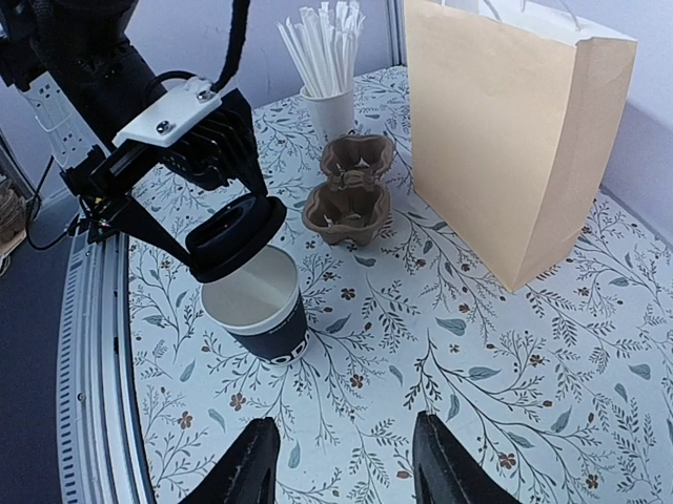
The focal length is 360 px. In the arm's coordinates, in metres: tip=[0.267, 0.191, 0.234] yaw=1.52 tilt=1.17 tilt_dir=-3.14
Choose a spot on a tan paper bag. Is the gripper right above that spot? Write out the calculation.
Tan paper bag: at (504, 126)
Where the gripper would land: (376, 485)
Offset right in the picture ≈ 0.137 m
Offset up in the picture ≈ 0.234 m
Picture right, in the arm's axes = (cos(yaw), sin(yaw)) = (cos(1.52), sin(1.52)) = (0.051, 0.999)
Picture up, in the arm's axes = (-sin(yaw), cos(yaw)) = (-0.999, 0.051)
Move = offset right × picture right + offset up × picture up = 0.137 × (0.051, 0.999) + 0.234 × (-0.999, 0.051) = (-0.227, 0.149) m
Target = tip + move = (0.267, 0.191) + (-0.227, 0.149) = (0.040, 0.340) m
Distance to move = √((-0.227)² + 0.149²) = 0.272 m
Lined up (within 0.02 m)? 0.272 ≥ 0.02, so no
